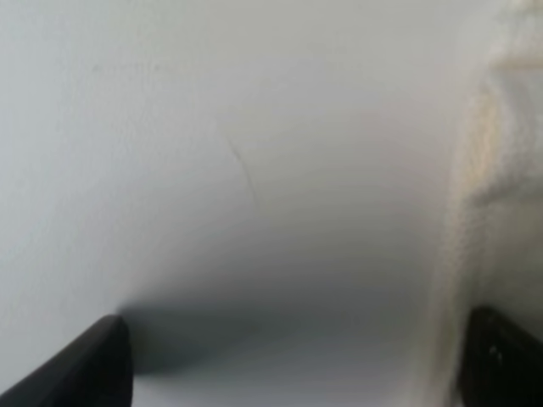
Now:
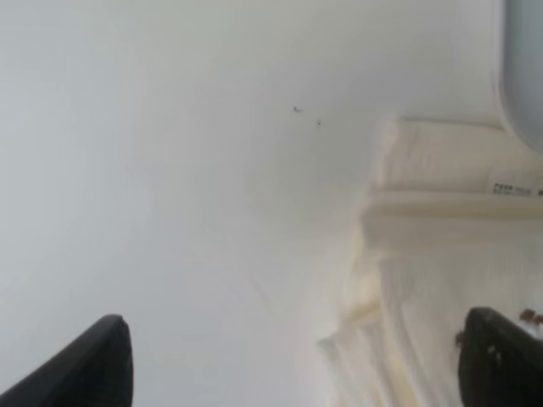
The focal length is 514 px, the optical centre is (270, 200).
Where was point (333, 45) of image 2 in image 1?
out of view
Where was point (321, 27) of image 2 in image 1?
out of view
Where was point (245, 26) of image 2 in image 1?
out of view
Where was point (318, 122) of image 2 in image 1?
out of view
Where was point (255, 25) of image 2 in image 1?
out of view
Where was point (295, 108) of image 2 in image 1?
out of view
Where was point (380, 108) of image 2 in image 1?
out of view
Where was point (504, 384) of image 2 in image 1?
on the gripper
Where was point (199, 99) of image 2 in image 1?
out of view
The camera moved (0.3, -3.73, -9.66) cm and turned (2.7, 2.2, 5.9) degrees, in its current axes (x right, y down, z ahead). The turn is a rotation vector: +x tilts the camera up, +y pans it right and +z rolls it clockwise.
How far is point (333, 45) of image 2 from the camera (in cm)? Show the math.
In image 1: out of view, so can't triangulate
Estimated depth ≈ 19.0 cm
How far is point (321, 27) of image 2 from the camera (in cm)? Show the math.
In image 1: out of view, so can't triangulate
Estimated depth ≈ 18.8 cm
